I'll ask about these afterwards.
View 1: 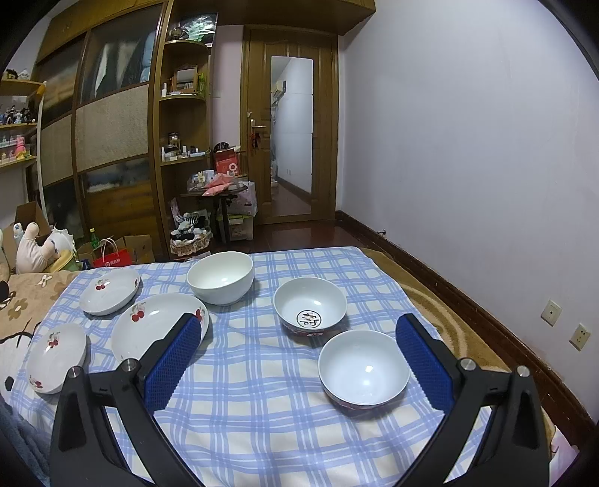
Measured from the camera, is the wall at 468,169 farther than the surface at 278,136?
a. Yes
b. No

b

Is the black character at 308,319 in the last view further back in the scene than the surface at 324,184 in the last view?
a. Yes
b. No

b

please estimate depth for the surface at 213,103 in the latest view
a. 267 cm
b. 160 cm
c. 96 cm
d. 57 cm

b

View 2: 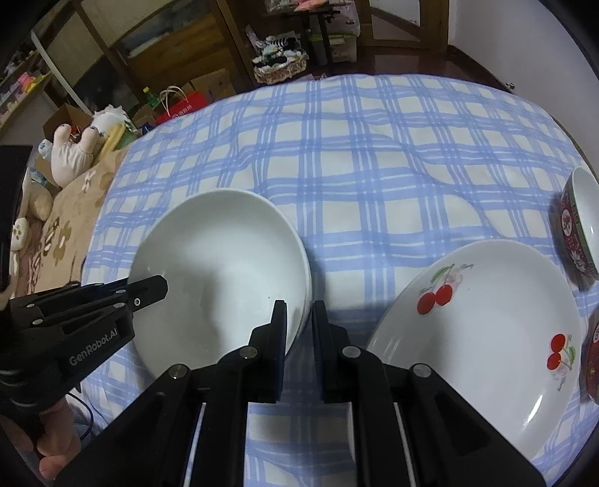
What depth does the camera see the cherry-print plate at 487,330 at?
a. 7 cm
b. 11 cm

b

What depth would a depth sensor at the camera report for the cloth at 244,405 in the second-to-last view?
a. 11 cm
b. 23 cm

b

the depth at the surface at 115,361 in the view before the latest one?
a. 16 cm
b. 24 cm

b

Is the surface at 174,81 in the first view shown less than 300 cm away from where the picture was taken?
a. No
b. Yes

b

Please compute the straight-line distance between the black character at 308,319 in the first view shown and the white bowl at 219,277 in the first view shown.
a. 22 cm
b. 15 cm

a

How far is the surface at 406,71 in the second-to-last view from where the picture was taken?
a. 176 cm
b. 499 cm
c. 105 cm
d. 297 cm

c

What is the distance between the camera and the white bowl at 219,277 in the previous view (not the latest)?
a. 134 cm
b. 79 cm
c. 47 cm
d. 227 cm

c

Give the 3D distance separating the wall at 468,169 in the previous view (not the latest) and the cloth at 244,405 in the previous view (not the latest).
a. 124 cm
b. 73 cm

a

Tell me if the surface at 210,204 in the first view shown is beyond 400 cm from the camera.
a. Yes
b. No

b

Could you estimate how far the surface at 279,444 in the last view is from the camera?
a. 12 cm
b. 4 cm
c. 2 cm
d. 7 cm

a

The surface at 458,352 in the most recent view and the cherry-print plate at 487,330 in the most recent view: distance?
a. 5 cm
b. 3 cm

b

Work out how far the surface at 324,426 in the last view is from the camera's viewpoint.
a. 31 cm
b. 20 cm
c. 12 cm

c

